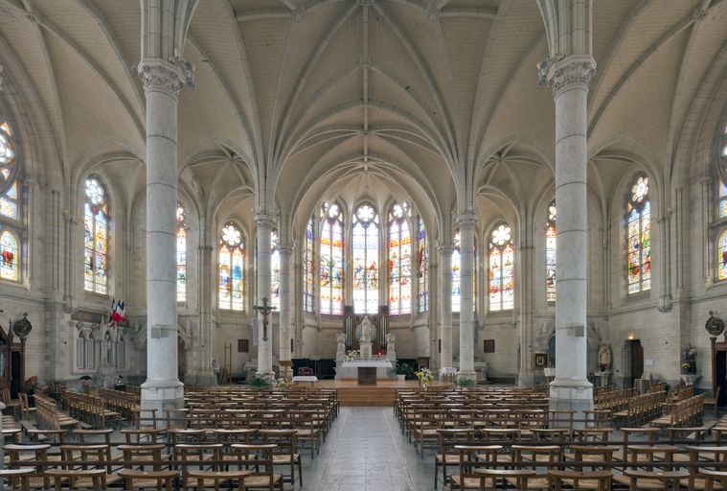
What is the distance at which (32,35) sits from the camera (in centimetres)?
2505

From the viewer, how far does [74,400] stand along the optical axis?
21406mm

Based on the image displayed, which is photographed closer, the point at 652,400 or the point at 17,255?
the point at 652,400

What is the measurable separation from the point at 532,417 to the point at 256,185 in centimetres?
1902

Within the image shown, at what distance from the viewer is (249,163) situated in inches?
1195

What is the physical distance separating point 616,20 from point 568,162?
1037 centimetres

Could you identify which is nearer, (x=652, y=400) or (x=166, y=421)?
(x=166, y=421)

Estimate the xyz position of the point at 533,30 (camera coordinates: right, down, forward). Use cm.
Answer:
(675, -856, 2570)

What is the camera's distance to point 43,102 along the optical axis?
28047 mm

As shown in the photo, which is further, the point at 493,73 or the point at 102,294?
the point at 102,294

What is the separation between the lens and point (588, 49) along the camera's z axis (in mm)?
16156

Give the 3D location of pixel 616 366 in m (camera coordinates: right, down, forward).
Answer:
(14.63, 7.01, 37.34)

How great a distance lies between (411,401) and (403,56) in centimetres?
1666

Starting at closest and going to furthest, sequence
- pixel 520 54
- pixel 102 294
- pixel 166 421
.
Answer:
pixel 166 421
pixel 520 54
pixel 102 294

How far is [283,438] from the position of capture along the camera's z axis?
47.8 feet

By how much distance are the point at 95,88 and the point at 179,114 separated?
422 centimetres

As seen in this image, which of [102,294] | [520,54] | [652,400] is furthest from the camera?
[102,294]

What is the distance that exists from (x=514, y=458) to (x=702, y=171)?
2305 centimetres

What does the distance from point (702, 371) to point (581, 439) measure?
1757cm

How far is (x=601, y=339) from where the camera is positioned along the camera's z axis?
128 ft

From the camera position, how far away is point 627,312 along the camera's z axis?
3631cm

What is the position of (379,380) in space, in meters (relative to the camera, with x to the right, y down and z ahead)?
(1.03, 8.54, 40.97)

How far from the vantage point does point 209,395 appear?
68.4 ft
